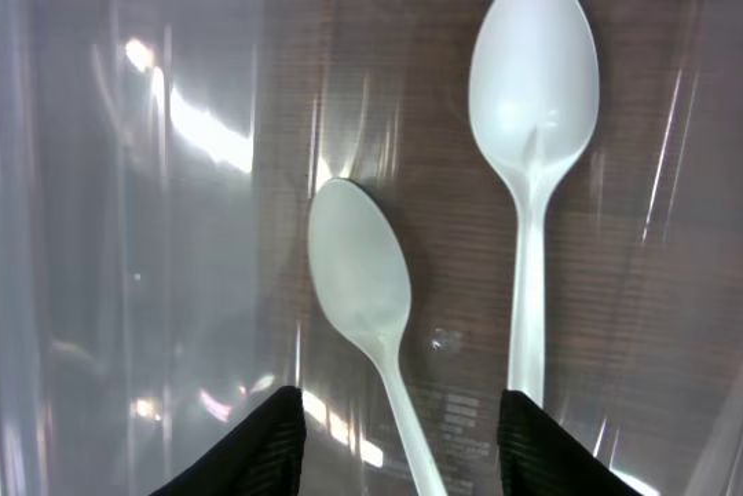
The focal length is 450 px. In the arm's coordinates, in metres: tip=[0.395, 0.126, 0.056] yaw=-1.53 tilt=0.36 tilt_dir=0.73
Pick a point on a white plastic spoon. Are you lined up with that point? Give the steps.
White plastic spoon: at (534, 91)
Spot straight below the gripper: (444, 315)
Error right in the image ≈ 0.026 m
Error up in the image ≈ 0.075 m
Image right, in the arm's axes = (cos(yaw), sin(yaw)) = (cos(-1.53), sin(-1.53)) = (0.041, -0.999)
Image up, in the arm's axes = (-sin(yaw), cos(yaw)) = (0.999, 0.041)
Move = error right × image right + error up × image up = 0.026 × (0.041, -0.999) + 0.075 × (0.999, 0.041) = (0.076, -0.023) m
Target = tip + move = (0.395, 0.126) + (0.076, -0.023) = (0.471, 0.103) m
Distance to move = √(0.076² + (-0.023)²) = 0.079 m
Lined up (within 0.02 m)? 0.079 ≥ 0.02, so no
